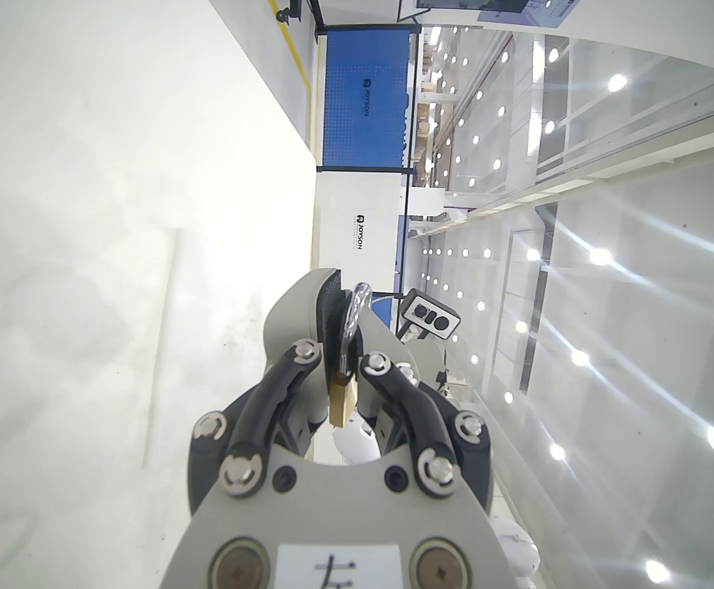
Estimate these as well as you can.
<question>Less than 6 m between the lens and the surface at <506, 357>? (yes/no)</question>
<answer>yes</answer>
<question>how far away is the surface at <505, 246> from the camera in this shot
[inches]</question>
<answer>198.8 in</answer>
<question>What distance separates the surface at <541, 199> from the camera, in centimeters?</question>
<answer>439.0 cm</answer>
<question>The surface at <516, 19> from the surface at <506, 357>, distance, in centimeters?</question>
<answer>482.8 cm</answer>
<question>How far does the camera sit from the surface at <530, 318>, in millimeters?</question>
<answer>4460 mm</answer>
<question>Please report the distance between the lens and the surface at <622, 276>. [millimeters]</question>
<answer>3028 mm</answer>
